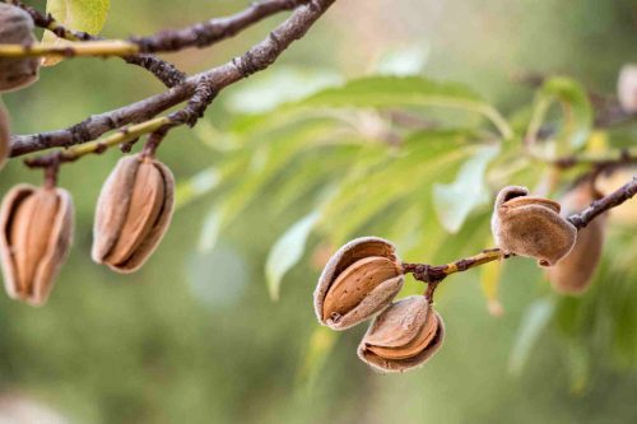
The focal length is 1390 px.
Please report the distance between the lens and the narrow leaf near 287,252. Around 650 millimetres
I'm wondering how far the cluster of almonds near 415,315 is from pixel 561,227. Around 53 millimetres
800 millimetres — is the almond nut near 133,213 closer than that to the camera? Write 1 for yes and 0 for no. 1
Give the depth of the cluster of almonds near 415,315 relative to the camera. Around 430 millimetres
